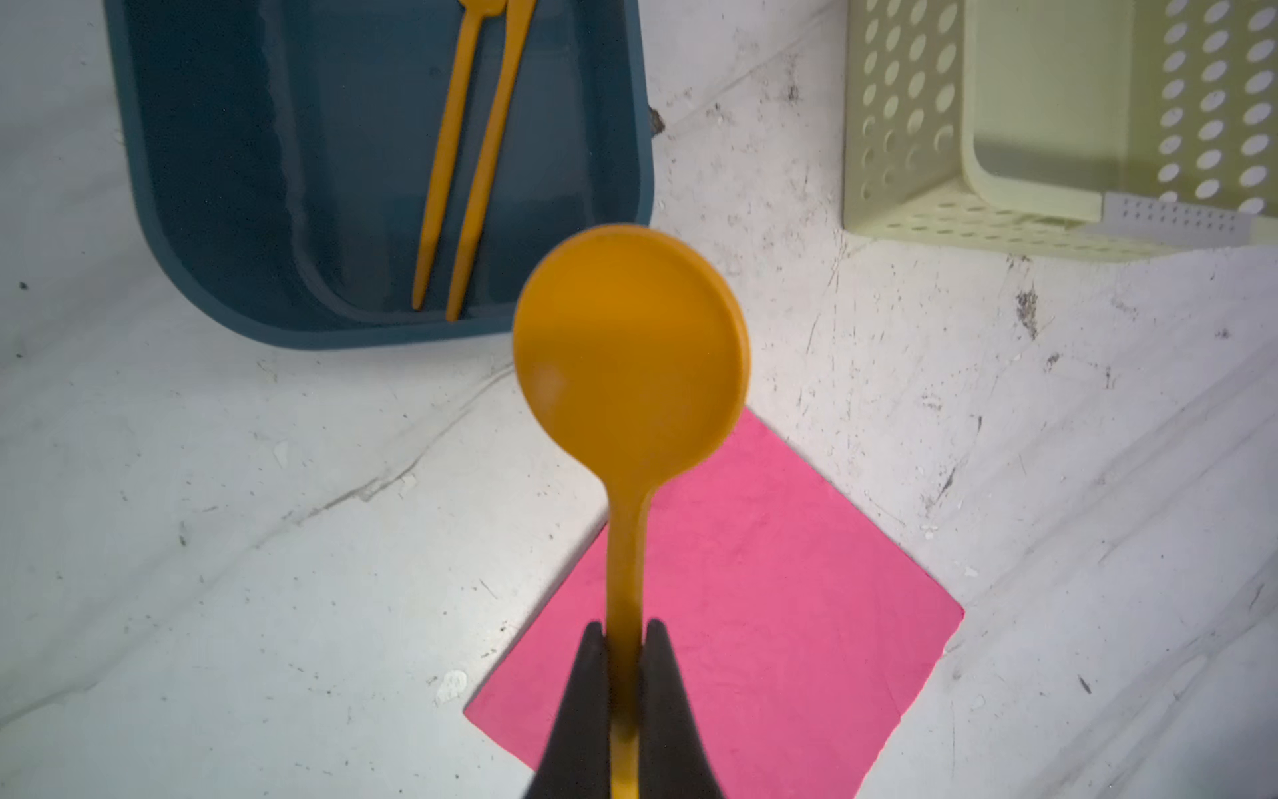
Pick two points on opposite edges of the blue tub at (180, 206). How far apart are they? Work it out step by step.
Real span ~ 16.3 cm
Edges: (130, 175), (653, 175)
Apparent span = 653 - 130 = 523 px
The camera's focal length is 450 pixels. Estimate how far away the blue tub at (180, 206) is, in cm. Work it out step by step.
Distance from the camera = focal length * real span / apparent span = 450 * 16.3 / 523 = 14.0 cm
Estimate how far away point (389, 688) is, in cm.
21.3
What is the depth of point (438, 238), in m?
0.209
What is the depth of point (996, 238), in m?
0.238
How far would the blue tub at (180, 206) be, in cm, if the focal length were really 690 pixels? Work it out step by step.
Distance from the camera = focal length * real span / apparent span = 690 * 16.3 / 523 = 21.5 cm
